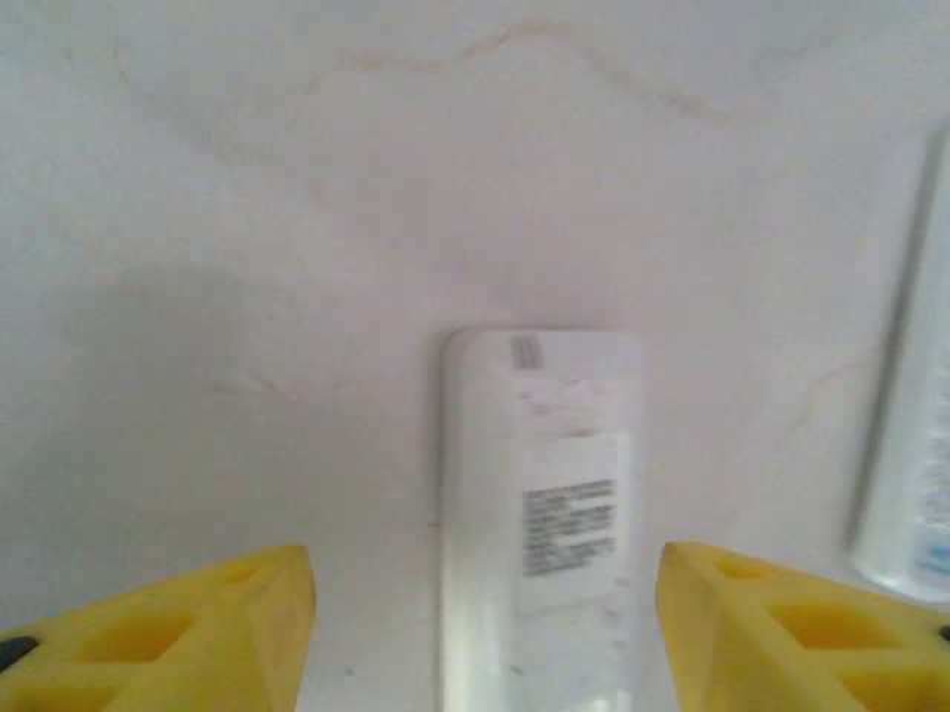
1. What is the depth gap between the gripper fingertips and the labelled remote located at x=542, y=505, along the approach direction only?
0.037 m
2. In which direction and by how much should the end effector translate sideways to align with the labelled remote located at x=542, y=505?
0.013 m right
